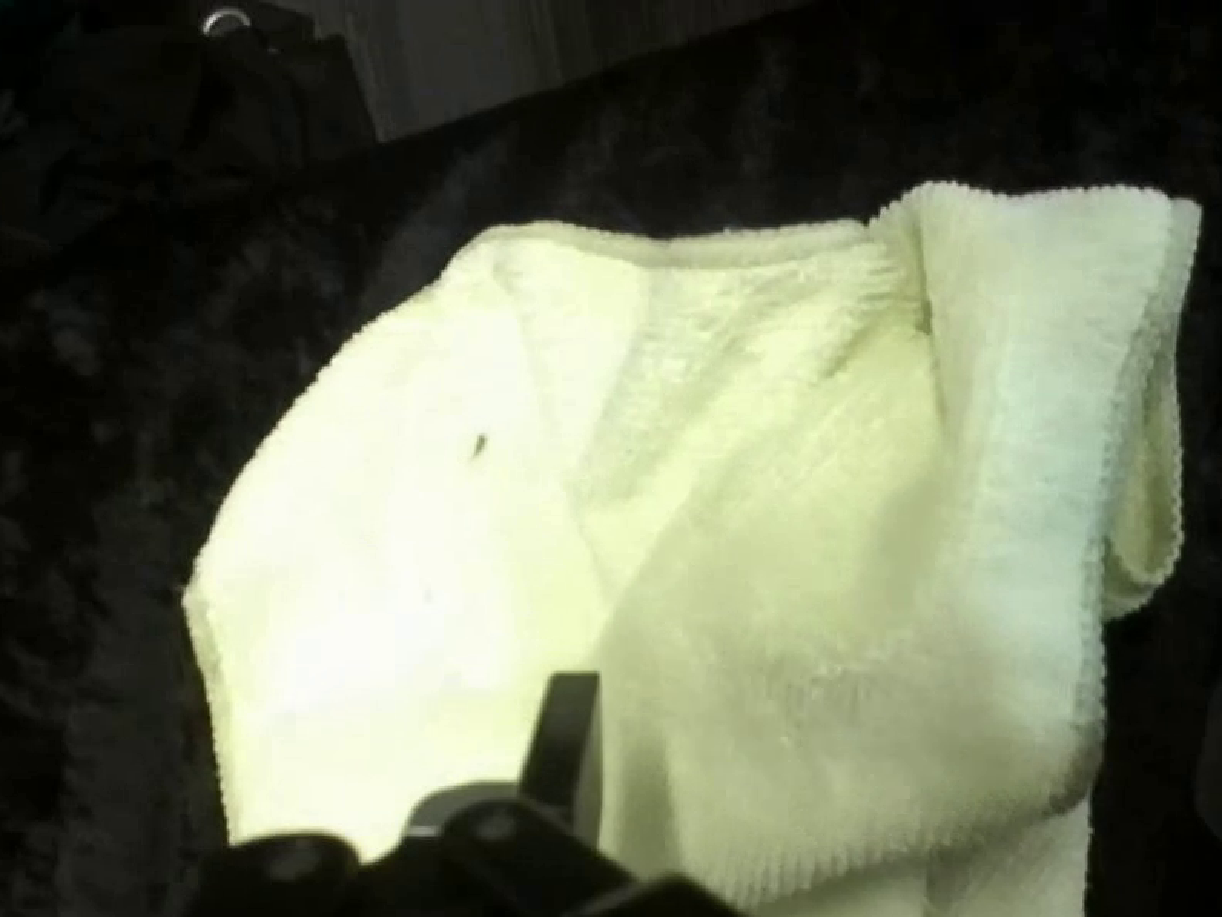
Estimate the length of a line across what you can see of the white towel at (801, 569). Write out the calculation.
Real size ≈ 18.4 cm
Endpoints: (211, 536), (1152, 590)
Size in pixels = √((1152 − 211)² + (590 − 536)²) = 943 px
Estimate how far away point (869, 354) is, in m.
0.193
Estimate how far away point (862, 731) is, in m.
0.169
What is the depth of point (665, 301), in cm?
20.3
